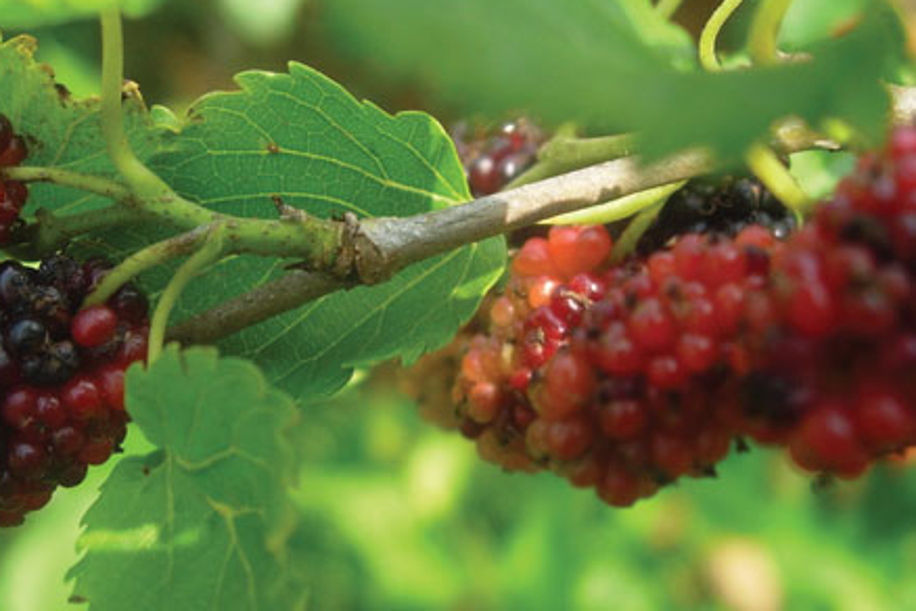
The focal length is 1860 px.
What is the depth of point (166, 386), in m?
0.11
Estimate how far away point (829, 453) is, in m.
0.10
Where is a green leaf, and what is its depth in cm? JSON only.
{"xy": [249, 178], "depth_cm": 13.4}
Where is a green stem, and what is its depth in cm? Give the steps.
Position in the image: (235, 243)
Edges: (93, 289), (339, 229)
Size in pixels = √((339 - 93)² + (289 - 229)²) = 253 px
Physical size ≈ 1.7 cm
Depth = focal length × physical size / size in pixels = 1860 × 1.7 / 253 = 12.5 cm
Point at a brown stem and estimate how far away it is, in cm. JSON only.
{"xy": [377, 264], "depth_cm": 12.4}
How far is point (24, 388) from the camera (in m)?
0.12
